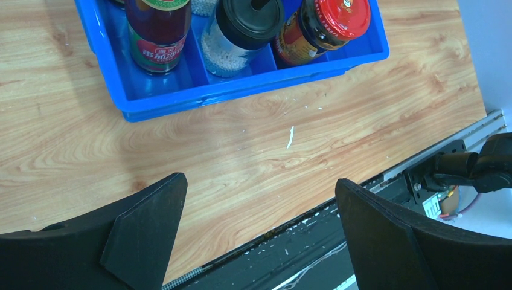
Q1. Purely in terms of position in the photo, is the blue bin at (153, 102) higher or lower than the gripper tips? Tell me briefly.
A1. In the photo, the blue bin at (153, 102) appears higher than the gripper tips.

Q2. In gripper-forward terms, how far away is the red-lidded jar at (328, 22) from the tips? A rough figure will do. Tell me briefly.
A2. 16 centimetres forward.

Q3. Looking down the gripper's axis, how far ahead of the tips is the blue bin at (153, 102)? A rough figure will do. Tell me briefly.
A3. 9 centimetres forward.

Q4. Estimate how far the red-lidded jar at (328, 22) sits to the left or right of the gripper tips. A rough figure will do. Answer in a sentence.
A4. My estimate is 6 centimetres to the right.

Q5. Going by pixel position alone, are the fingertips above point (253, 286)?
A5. Yes.

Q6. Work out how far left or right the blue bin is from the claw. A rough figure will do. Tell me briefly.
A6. About 9 centimetres to the left, I think.

